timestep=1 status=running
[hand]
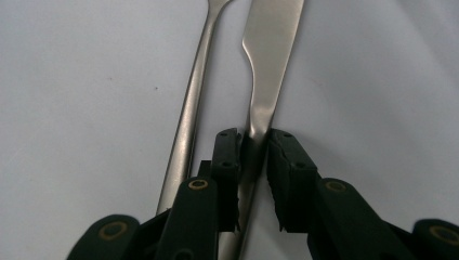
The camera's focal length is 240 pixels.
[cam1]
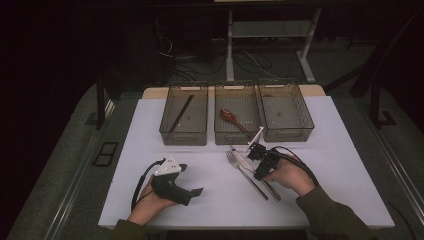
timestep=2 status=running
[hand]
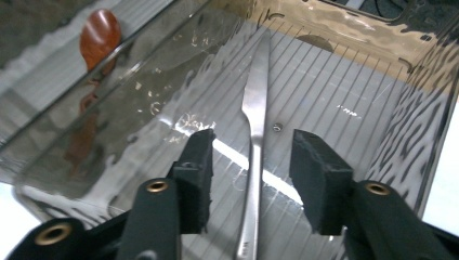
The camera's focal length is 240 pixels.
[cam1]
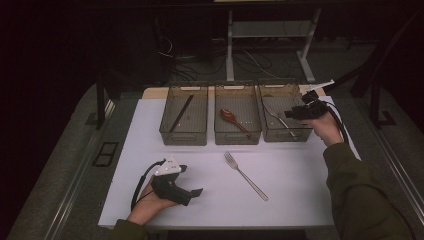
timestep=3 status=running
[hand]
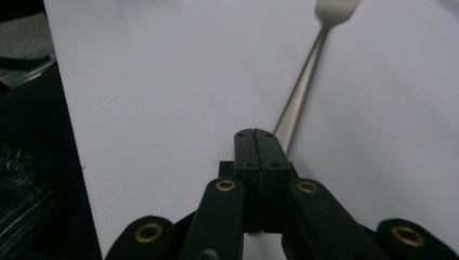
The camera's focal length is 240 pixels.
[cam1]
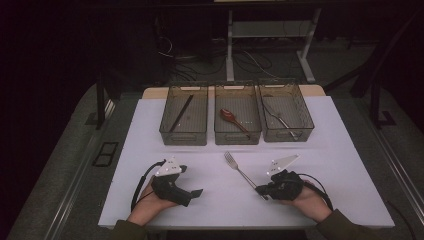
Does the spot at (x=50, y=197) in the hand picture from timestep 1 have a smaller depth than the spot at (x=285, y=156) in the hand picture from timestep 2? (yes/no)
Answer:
yes
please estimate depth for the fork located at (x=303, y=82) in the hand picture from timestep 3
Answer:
135 millimetres
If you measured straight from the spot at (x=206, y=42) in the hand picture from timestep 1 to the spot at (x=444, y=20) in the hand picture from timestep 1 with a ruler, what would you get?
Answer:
97 millimetres
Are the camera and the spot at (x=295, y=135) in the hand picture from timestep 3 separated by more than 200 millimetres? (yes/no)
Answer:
no
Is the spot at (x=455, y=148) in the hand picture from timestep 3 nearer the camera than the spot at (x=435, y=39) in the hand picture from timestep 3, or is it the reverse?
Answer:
the spot at (x=455, y=148) in the hand picture from timestep 3
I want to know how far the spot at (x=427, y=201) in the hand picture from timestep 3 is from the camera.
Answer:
104 millimetres
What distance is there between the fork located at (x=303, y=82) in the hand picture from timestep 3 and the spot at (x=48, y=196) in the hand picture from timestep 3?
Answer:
227 millimetres
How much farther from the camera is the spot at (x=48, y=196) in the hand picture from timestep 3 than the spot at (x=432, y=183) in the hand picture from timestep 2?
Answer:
104 millimetres
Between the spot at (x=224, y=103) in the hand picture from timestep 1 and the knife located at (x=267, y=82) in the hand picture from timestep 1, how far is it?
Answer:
21 millimetres
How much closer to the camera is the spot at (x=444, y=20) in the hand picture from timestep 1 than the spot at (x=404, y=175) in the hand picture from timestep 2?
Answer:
26 millimetres
